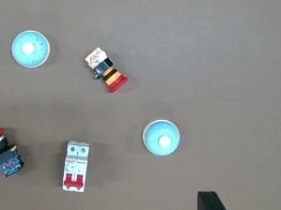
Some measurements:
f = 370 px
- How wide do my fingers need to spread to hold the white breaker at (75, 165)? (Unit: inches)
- Looks like 1.5 inches.
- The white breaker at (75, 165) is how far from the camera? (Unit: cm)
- I'd say 58.5 centimeters.
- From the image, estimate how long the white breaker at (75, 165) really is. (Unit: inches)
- Roughly 3.2 inches.
